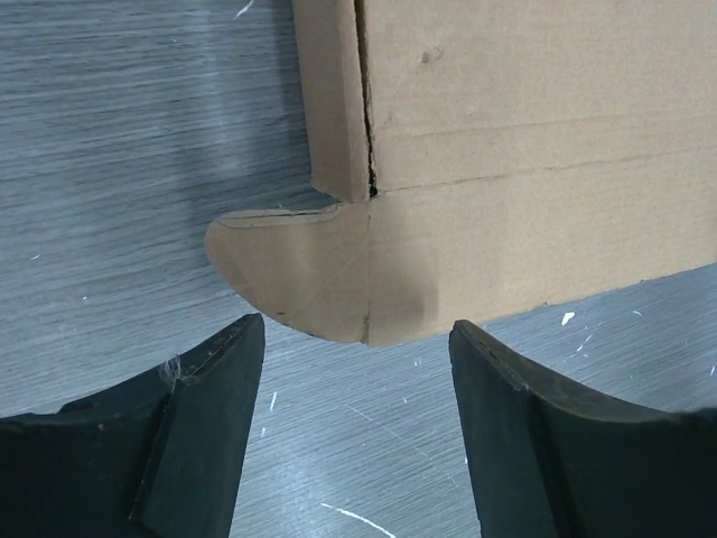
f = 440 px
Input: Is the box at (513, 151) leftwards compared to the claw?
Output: Nope
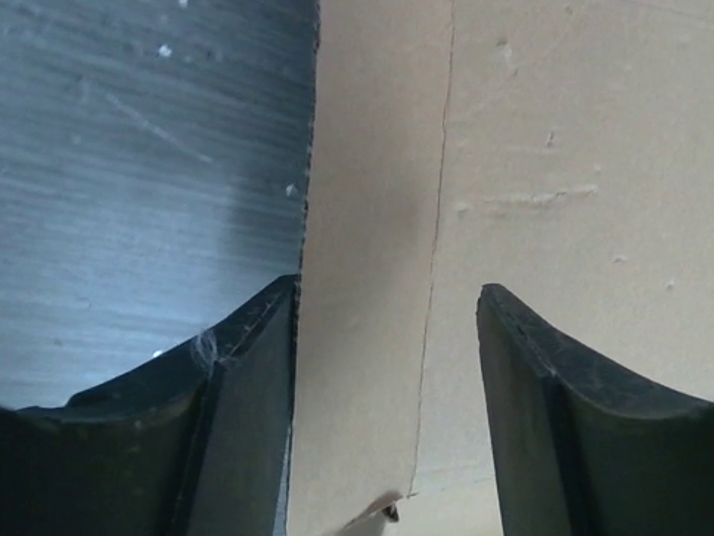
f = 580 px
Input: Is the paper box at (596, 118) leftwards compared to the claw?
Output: Nope
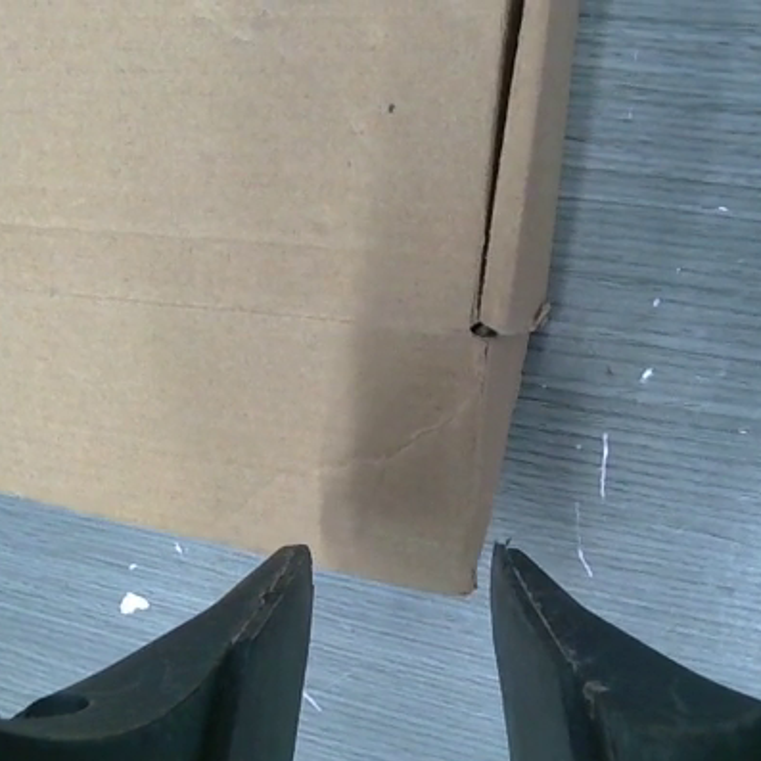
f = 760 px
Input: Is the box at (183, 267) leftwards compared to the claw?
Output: Yep
